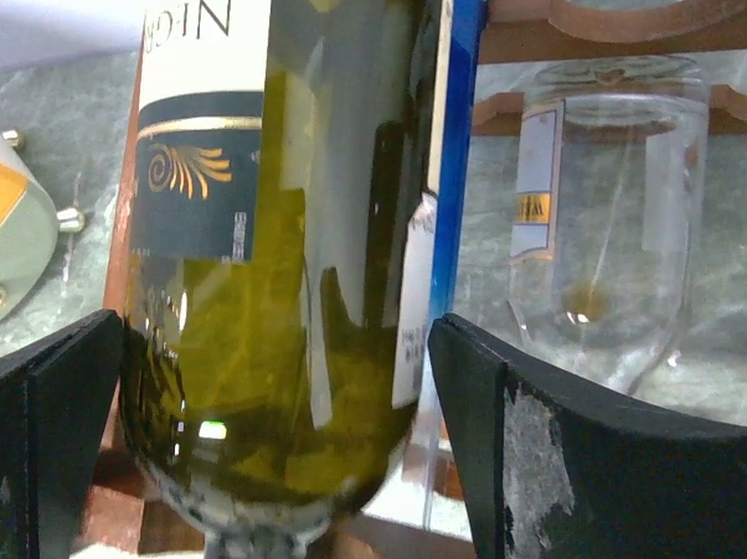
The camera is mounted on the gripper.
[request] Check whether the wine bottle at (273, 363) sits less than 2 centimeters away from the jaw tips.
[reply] nope
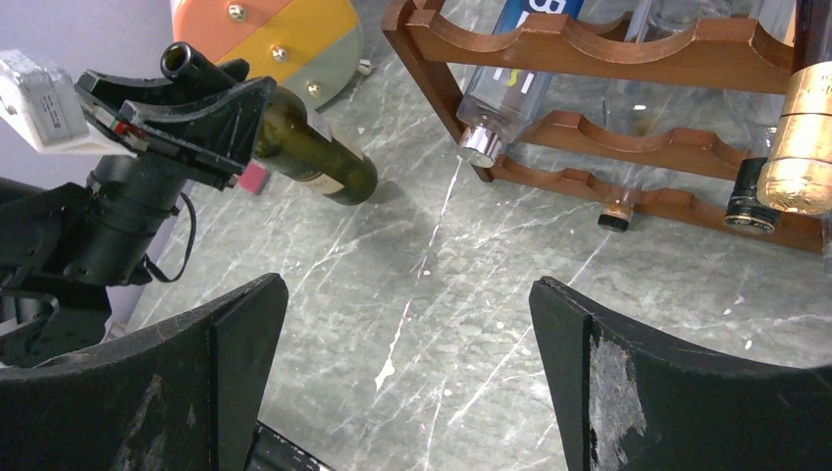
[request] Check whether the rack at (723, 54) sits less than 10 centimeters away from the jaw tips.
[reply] nope
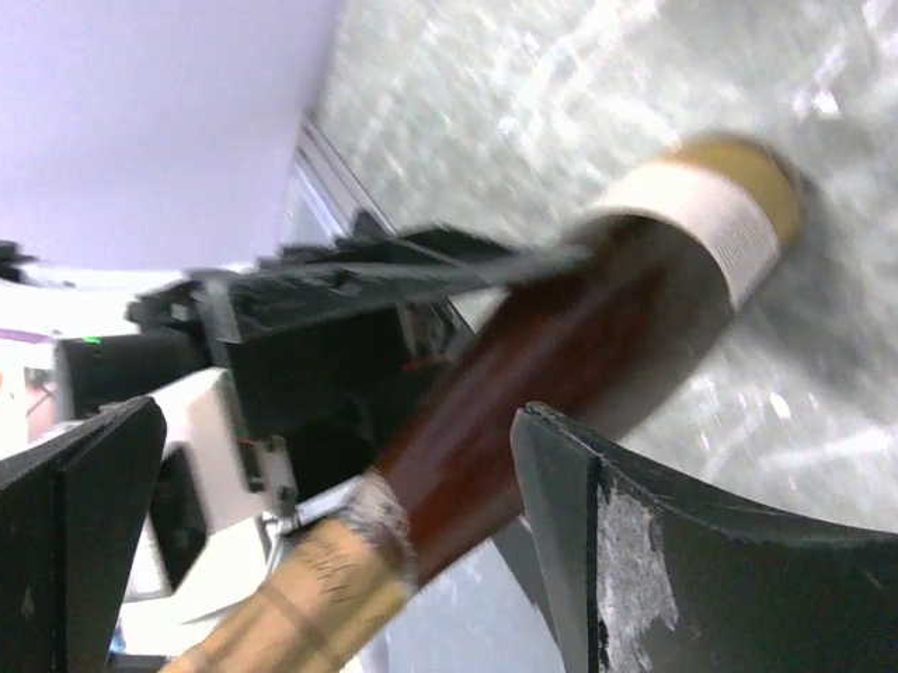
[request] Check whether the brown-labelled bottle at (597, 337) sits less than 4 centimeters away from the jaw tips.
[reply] nope
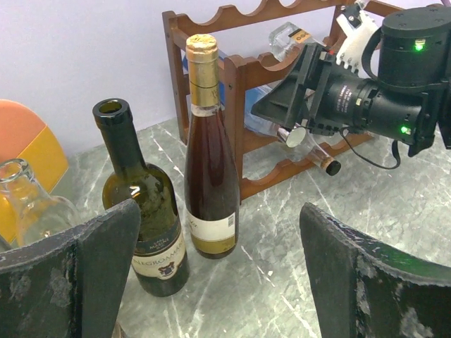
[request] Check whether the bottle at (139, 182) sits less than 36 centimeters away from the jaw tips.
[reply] yep
